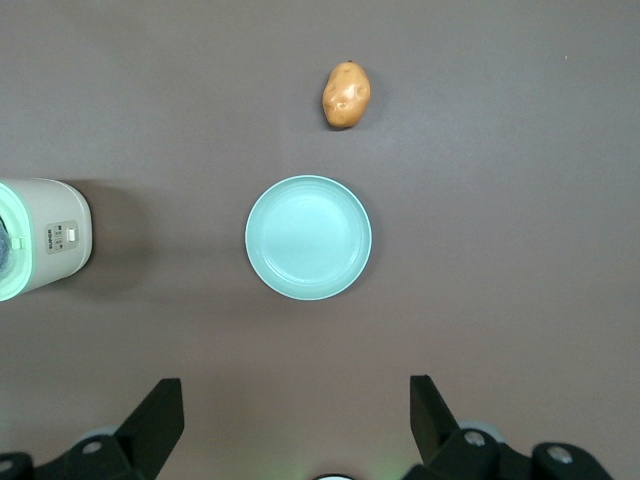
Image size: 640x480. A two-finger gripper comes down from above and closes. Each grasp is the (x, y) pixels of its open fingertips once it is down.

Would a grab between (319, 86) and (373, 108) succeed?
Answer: Yes

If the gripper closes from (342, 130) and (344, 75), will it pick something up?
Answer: No

